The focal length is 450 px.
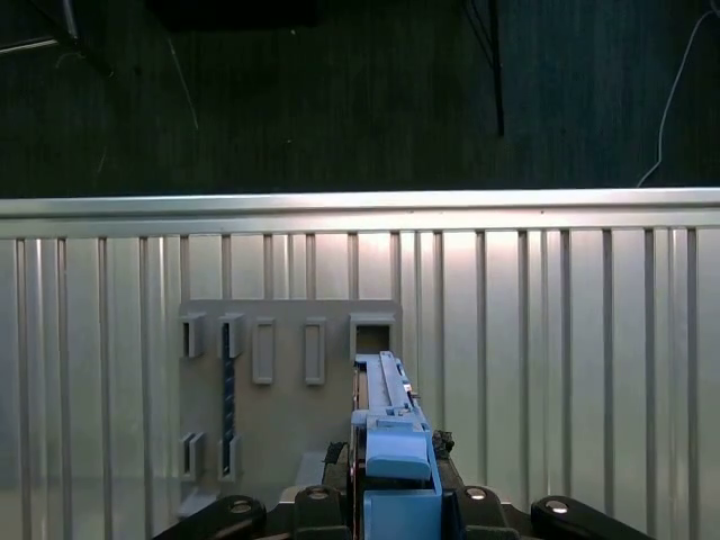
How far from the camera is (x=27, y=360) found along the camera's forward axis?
16.47 inches

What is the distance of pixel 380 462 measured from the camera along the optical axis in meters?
0.120

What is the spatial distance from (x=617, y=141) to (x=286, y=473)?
1.274 metres

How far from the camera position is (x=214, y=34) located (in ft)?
4.071

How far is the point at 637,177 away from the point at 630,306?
102.4cm

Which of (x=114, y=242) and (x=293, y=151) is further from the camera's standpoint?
(x=293, y=151)

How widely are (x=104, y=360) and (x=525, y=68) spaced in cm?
126.5

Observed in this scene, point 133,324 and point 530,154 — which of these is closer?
point 133,324

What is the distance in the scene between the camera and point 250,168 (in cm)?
124.2

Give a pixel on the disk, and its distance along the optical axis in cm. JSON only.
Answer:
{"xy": [389, 415], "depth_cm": 15.1}

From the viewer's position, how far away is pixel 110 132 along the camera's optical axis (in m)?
1.248

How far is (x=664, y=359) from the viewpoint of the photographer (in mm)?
414

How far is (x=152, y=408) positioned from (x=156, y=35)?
121.3 cm

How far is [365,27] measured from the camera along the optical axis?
1235 mm

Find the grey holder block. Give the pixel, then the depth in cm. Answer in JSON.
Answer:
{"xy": [287, 381], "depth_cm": 40.7}

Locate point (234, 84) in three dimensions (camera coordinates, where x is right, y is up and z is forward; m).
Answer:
(-0.353, 0.533, 1.241)

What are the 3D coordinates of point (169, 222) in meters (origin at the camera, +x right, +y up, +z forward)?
(-0.179, 0.050, 0.415)

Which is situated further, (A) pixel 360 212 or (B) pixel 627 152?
(B) pixel 627 152

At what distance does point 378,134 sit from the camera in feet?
4.055
